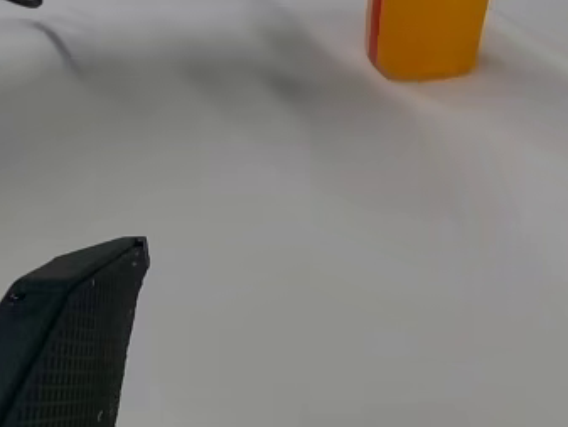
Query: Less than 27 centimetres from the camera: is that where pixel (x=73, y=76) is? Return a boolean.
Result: False
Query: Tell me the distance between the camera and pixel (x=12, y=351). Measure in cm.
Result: 6.7
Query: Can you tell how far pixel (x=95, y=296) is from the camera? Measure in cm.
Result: 8.2
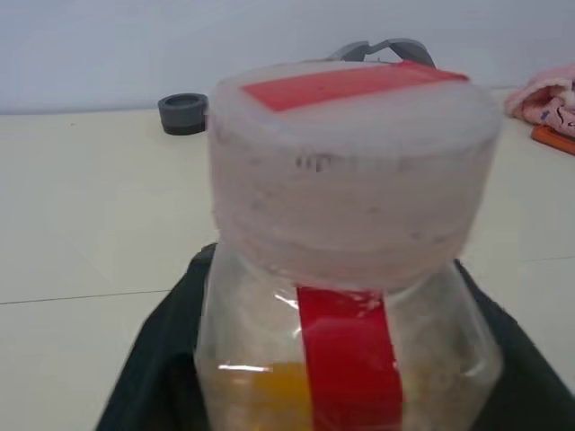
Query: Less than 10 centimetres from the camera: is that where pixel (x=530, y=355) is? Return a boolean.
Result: True
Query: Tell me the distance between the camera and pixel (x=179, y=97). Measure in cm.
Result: 48.8
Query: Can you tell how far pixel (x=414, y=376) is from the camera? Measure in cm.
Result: 6.8
